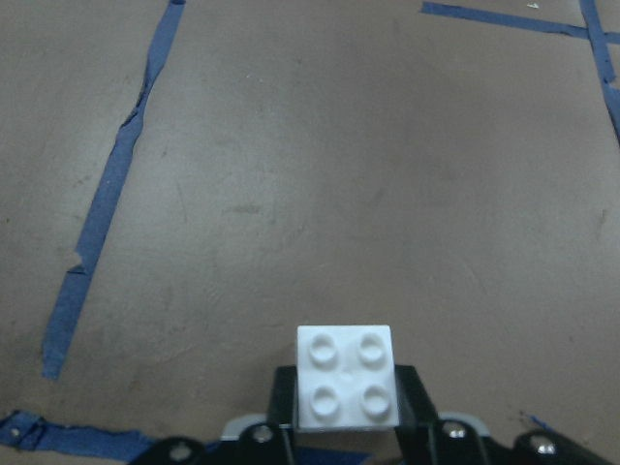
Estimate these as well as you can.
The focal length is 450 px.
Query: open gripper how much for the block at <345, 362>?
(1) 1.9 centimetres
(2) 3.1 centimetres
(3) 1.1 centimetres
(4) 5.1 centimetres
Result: (2)
